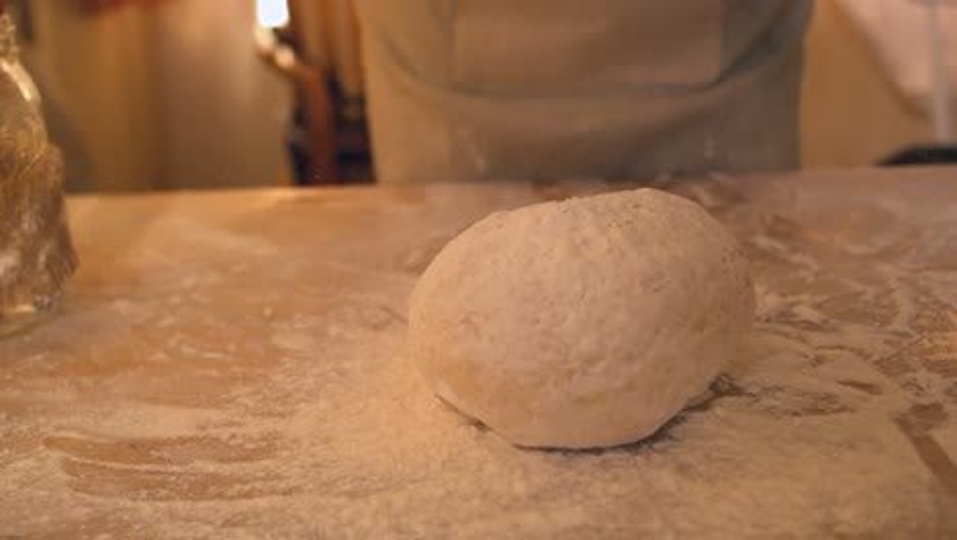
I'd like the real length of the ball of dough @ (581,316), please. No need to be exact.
Approximately 180 mm.

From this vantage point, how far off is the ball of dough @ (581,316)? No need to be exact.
Approximately 890 mm.

